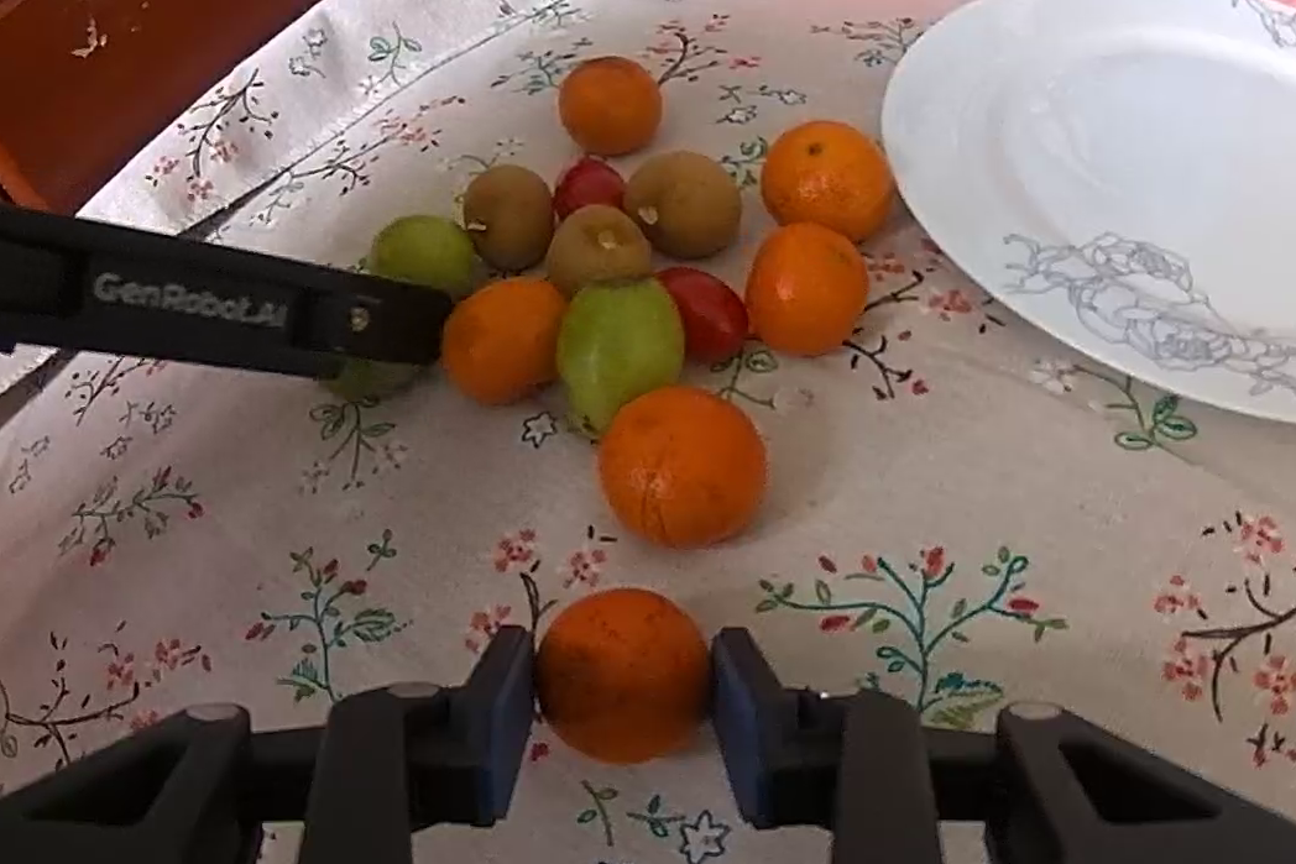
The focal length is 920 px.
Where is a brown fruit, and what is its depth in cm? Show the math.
Pixel: (680, 195)
Opposite edges: (650, 159), (724, 247)
Size in pixels = sqrt((724 - 650)^2 + (247 - 159)^2) = 115 px
Physical size: about 3.1 cm
Depth = focal length * physical size / size in pixels = 920 * 3.1 / 115 = 24.8 cm
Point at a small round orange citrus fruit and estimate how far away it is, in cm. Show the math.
Pixel: (618, 670)
Opposite edges: (622, 588), (622, 763)
Size in pixels = 763 - 588 = 175 px
Physical size: about 2.6 cm
Depth = focal length * physical size / size in pixels = 920 * 2.6 / 175 = 13.7 cm
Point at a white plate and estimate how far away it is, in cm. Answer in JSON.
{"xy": [1202, 184], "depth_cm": 21.1}
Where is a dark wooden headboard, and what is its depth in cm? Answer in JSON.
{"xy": [35, 11], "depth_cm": 27.7}
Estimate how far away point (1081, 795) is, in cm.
6.8
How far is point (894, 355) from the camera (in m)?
0.204
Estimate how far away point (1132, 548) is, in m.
0.162
